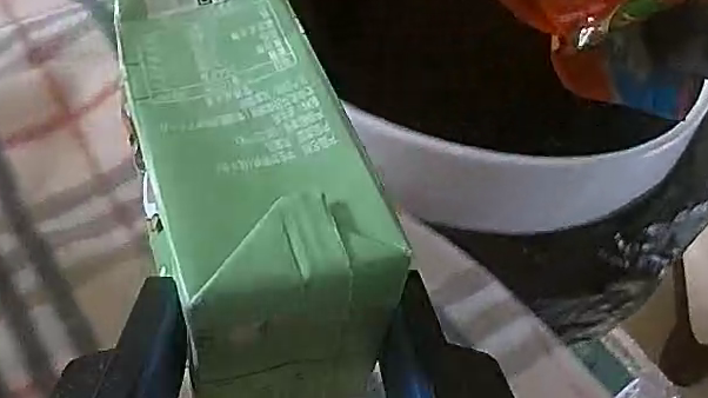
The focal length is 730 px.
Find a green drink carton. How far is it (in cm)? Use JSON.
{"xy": [273, 226], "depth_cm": 9.7}
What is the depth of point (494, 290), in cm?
18.2
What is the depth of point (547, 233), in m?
0.206
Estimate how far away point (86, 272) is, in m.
0.183
